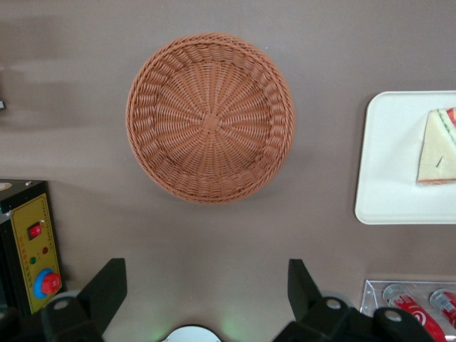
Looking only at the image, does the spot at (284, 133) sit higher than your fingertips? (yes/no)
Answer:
Yes
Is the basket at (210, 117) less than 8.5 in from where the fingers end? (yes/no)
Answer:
No
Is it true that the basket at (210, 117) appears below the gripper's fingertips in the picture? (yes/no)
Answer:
No
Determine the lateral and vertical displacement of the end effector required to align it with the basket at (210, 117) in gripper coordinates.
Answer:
0.9 in left, 3.9 in up
